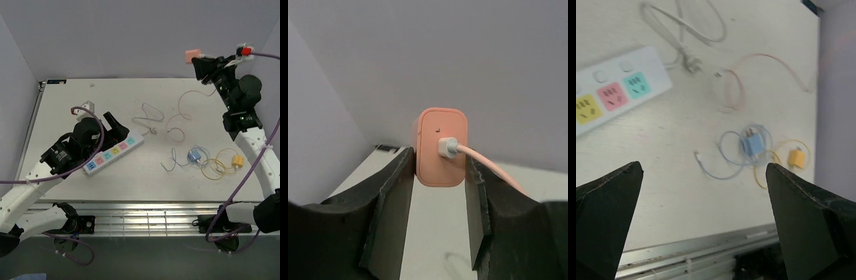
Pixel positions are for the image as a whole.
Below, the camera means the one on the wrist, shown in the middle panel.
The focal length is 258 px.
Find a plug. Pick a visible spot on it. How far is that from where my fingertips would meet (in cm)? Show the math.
Where the fingertips would meet: pixel (439, 155), depth ≈ 14.9 cm
Plug: pixel (441, 152), depth ≈ 14.0 cm
Ahead = object depth − fingertip depth = 14.0 − 14.9 = -0.9 cm
Right of the fingertips ≈ 0.1 cm
Down from the fingertips ≈ -0.2 cm
Distance = √(ahead² + right² + down²) = √((-0.9)² + 0.1² + (-0.2)²) = 0.9 cm
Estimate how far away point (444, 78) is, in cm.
64.1
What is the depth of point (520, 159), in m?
0.69
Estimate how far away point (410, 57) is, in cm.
65.2
